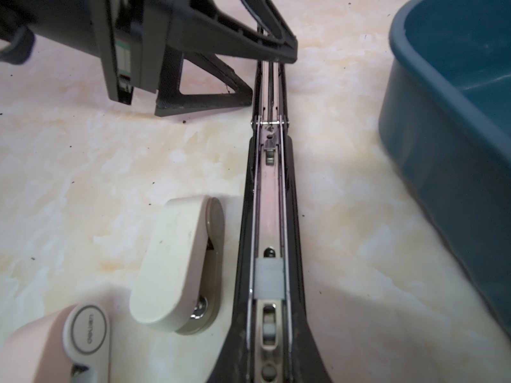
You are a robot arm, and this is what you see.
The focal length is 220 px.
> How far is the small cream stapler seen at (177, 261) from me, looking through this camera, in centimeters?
Close to 9.2 cm.
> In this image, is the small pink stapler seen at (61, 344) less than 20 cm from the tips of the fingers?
Yes.
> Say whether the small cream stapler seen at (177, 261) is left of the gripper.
Yes.
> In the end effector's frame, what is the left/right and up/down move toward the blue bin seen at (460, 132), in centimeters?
Roughly 7.1 cm to the right and 7.1 cm up.
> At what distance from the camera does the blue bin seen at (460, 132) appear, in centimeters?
7.7 cm, roughly.
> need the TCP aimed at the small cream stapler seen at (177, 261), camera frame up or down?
The answer is up.
